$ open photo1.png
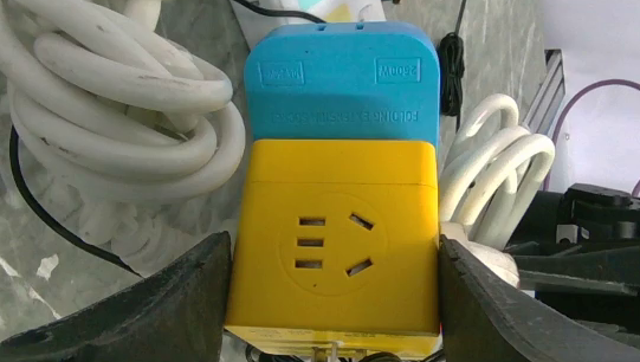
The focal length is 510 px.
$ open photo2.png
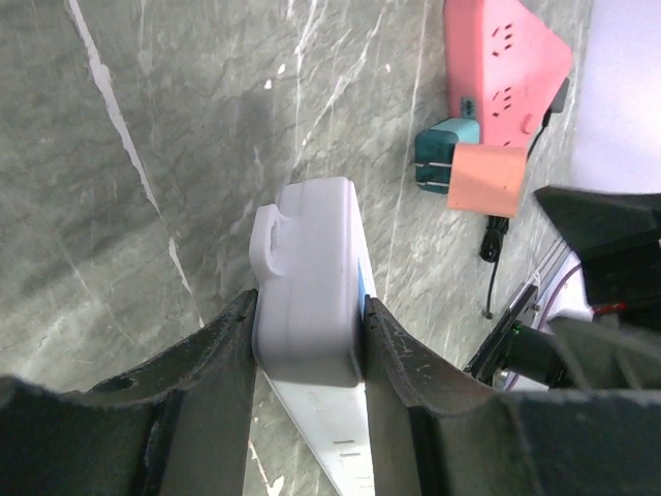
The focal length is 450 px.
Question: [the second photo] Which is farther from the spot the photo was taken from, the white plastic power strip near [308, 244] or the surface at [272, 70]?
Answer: the surface at [272, 70]

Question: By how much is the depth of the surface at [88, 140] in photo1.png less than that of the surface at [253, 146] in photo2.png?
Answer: 80 mm

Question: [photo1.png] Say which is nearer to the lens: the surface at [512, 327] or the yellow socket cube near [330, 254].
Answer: the surface at [512, 327]

